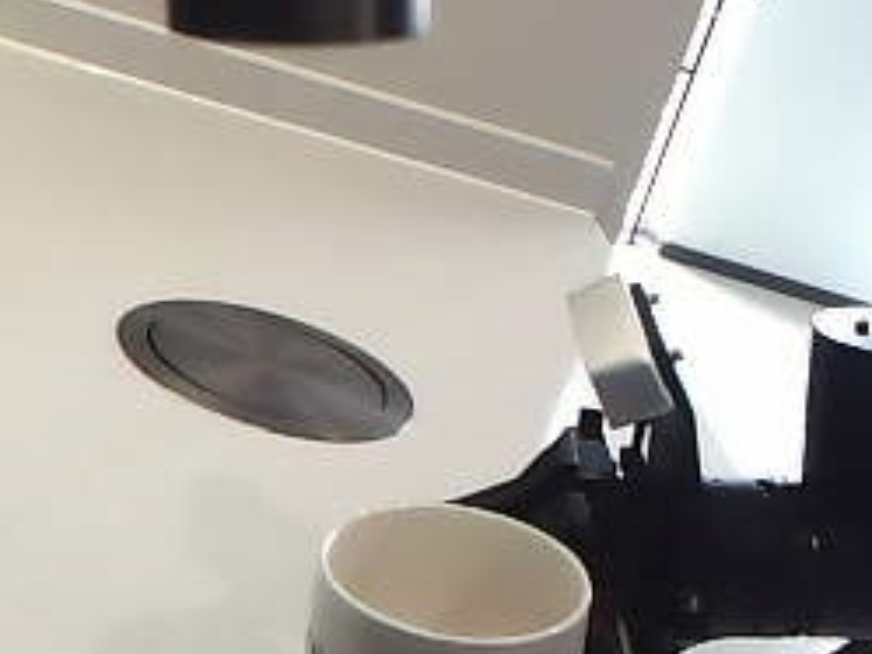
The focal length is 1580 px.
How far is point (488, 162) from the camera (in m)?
1.416
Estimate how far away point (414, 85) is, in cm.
140.5
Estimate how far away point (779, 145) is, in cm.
448.3
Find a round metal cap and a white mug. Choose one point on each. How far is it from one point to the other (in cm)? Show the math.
Round metal cap: at (257, 368), depth ≈ 86.5 cm
White mug: at (453, 606), depth ≈ 52.3 cm
Offset in the image plane ≈ 9.2 cm
Depth offset = 86.5 − 52.3 = 34.2 cm
Straight-line distance = √(offset in the image plane² + depth offset²) = √(9.2² + 34.2²) = 35.4 cm
